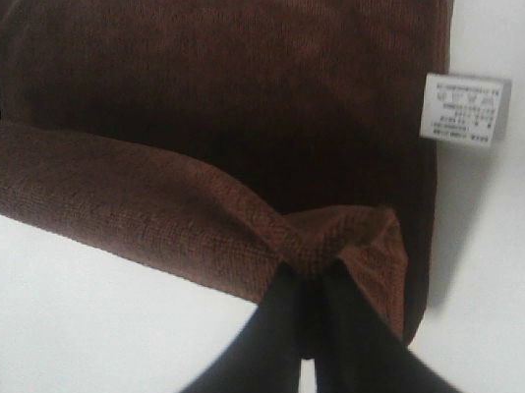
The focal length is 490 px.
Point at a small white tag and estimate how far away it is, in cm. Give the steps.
Position in the image: (464, 108)
Edges: (423, 103), (506, 115)
Size in the image = sqrt((506 - 423)^2 + (115 - 103)^2) = 84 px
Actual size: about 3.3 cm
Distance from the camera = focal length * actual size / size in the image = 490 * 3.3 / 84 = 19.2 cm
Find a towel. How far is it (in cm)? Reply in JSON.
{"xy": [228, 81], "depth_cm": 25.1}
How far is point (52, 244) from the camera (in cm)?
34.5
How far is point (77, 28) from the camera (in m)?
0.294
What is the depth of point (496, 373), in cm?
21.6
